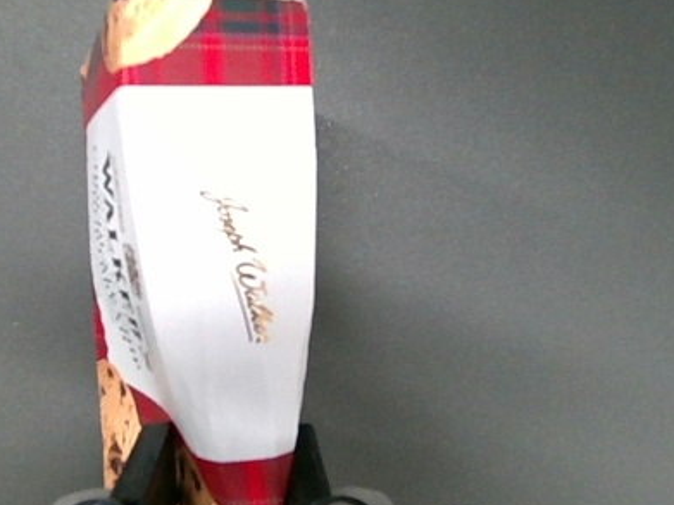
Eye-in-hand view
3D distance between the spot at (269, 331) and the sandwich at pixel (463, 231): No sandwich in view.
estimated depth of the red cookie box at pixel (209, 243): 125 mm.
